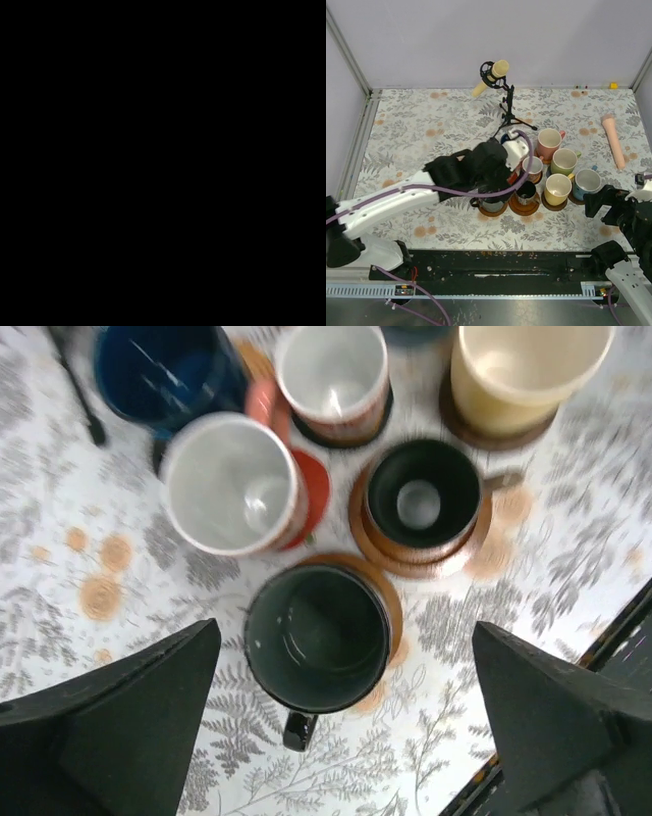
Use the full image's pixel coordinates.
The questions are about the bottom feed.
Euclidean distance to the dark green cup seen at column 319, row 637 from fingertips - 19.3 centimetres
